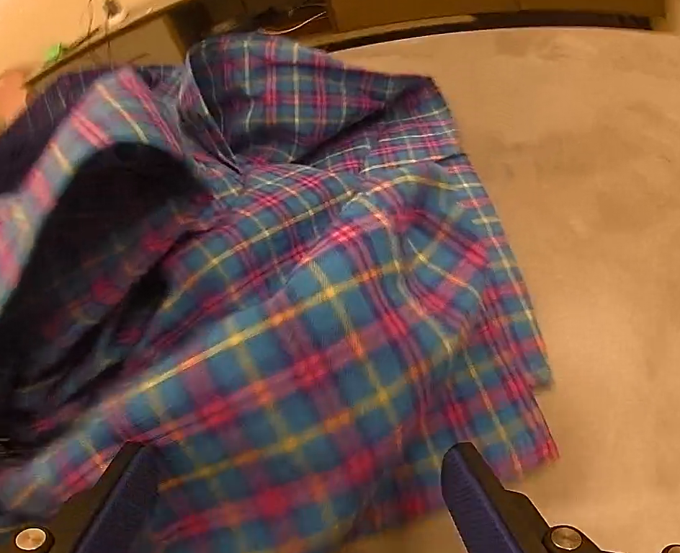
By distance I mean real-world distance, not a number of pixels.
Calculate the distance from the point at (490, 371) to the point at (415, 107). 17.6 cm.
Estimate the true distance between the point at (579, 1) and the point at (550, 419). 145.3 cm.
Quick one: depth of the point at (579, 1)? 103.4 cm.
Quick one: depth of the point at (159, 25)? 114.2 cm.
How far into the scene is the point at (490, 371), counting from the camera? 14.8 cm.
